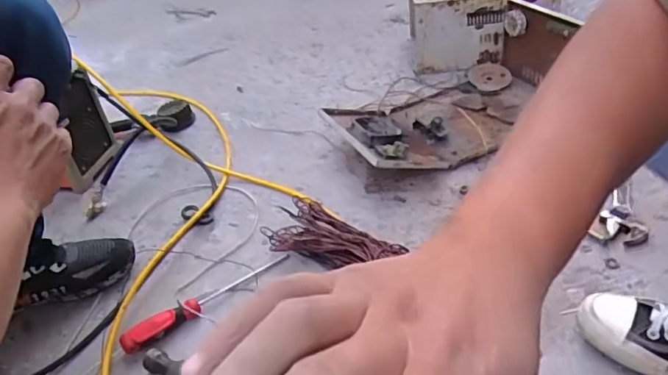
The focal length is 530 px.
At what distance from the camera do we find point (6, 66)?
0.467m

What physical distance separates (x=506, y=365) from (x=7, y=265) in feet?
1.173

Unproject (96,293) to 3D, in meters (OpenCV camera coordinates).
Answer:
(-0.339, 0.152, 0.762)

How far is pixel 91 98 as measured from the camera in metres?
0.982

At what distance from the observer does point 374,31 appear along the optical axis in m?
1.458

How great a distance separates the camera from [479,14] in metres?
1.117

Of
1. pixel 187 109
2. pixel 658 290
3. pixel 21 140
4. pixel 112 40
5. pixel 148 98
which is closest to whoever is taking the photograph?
pixel 21 140

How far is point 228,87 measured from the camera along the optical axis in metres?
1.257

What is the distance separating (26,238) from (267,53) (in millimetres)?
1054

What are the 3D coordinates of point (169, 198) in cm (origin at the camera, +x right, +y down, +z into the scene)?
(-28.6, 1.9, 92.6)

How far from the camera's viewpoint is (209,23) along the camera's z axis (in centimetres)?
163.3

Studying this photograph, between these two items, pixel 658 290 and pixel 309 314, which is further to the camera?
pixel 658 290

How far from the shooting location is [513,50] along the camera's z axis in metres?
1.080

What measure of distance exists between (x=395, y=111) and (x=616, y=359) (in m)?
0.613

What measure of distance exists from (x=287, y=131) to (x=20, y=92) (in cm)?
63.6

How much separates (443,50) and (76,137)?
0.760 m

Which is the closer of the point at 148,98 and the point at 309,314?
the point at 309,314

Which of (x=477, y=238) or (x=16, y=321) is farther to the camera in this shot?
(x=16, y=321)

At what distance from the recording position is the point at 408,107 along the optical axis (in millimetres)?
1056

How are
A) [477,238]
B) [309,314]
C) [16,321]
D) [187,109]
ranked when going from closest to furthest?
[309,314] → [477,238] → [16,321] → [187,109]

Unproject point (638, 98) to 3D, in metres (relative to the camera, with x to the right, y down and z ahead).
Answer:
(0.160, -0.046, 0.279)

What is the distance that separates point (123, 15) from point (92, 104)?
786 mm

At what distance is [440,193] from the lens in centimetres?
86.7
